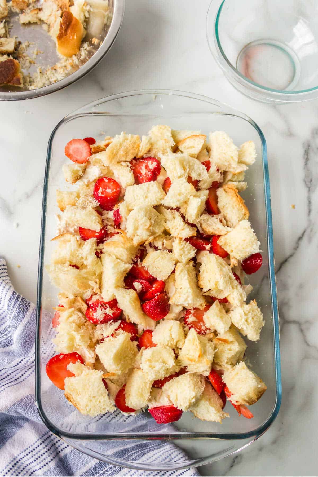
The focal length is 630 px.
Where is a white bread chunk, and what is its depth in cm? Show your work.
Location: (87, 391)
Edges: (68, 364), (103, 413)
Span in pixels = √((103 − 68)² + (413 − 364)²) = 60 px
Real span ≈ 5.6 cm
Depth = focal length × real span / span in pixels = 630 × 5.6 / 60 = 58.8 cm
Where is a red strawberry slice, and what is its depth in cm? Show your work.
Location: (61, 367)
Edges: (51, 380), (74, 352)
Span in pixels = √((74 − 51)² + (380 − 352)²) = 36 px
Real span ≈ 3.5 cm
Depth = focal length × real span / span in pixels = 630 × 3.5 / 36 = 61.2 cm
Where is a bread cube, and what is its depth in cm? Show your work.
Location: (243, 384)
Edges: (230, 369), (257, 400)
Span in pixels = √((257 − 230)² + (400 − 369)²) = 41 px
Real span ≈ 4.0 cm
Depth = focal length × real span / span in pixels = 630 × 4.0 / 41 = 61.5 cm
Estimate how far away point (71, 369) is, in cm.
59.6
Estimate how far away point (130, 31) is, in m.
0.731
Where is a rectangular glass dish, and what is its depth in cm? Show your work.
Location: (264, 285)
Edges: (158, 90), (167, 468)
Span in pixels = √((167 − 158)² + (468 − 90)²) = 378 px
Real span ≈ 39.0 cm
Depth = focal length × real span / span in pixels = 630 × 39.0 / 378 = 65.0 cm
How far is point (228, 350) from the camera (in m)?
0.597
